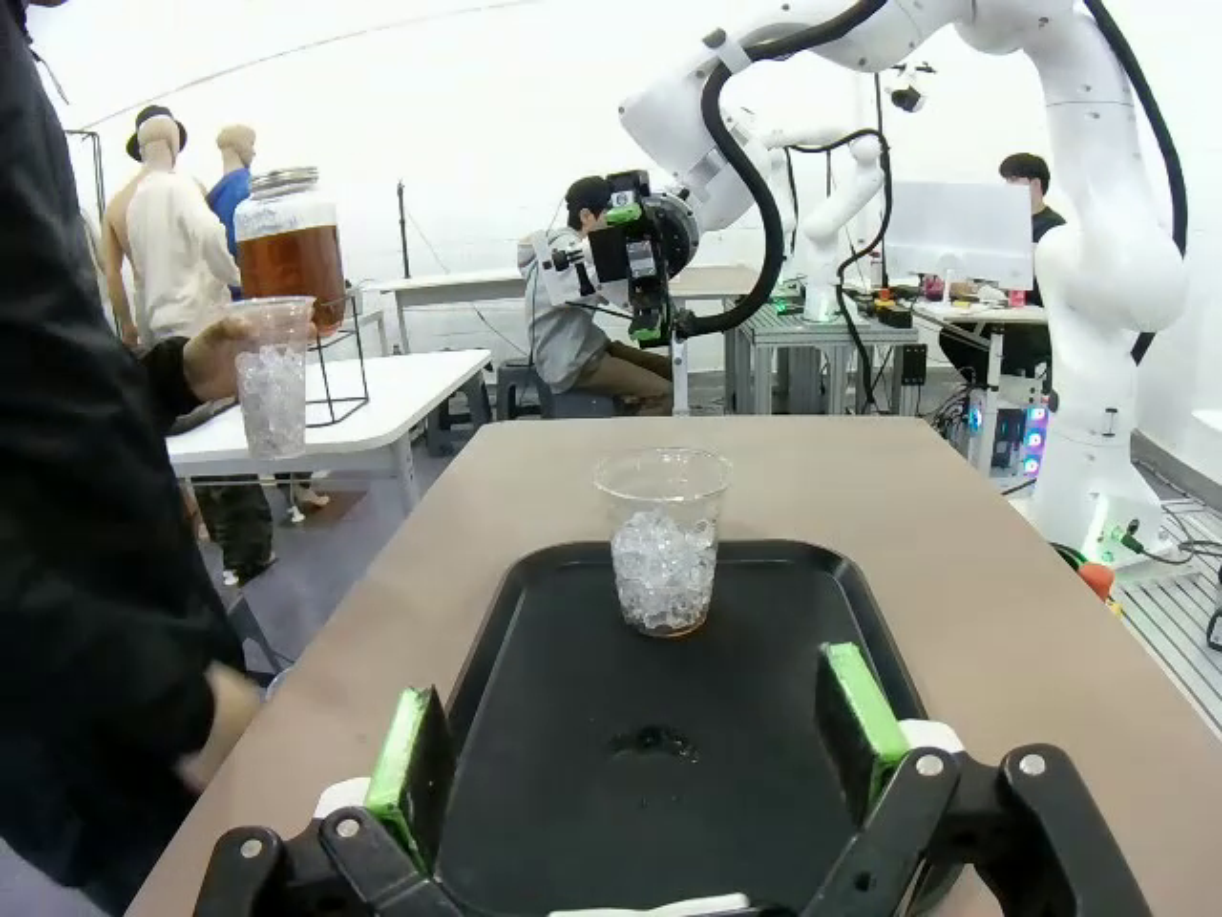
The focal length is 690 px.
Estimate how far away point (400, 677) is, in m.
0.422
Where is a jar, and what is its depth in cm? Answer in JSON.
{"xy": [287, 228], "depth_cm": 84.4}
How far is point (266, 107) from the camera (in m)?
3.715
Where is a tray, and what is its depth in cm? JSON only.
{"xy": [638, 772], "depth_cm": 33.6}
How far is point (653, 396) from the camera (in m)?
2.436
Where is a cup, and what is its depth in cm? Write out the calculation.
Position in the image: (652, 587)
Opposite edges: (638, 630), (666, 449)
Span in pixels = sqrt((666 - 638)^2 + (630 - 449)^2) = 183 px
Physical span ≈ 12.4 cm
Distance from the camera = focal length * physical span / span in pixels = 690 * 12.4 / 183 = 46.8 cm
